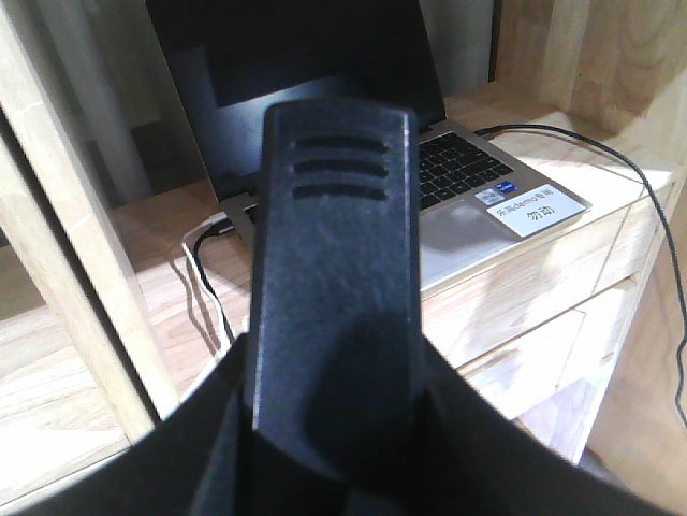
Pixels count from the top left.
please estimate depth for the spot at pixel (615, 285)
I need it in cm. 66.2
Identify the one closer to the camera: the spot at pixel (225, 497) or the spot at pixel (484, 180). spot at pixel (225, 497)
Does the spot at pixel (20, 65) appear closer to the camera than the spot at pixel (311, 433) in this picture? No.
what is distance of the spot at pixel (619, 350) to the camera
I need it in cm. 76.5
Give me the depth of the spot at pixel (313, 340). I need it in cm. 10.1
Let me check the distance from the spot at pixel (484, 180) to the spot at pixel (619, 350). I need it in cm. 38.9
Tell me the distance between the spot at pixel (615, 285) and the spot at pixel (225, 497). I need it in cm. 68.5
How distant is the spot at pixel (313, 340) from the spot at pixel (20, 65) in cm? 21.8
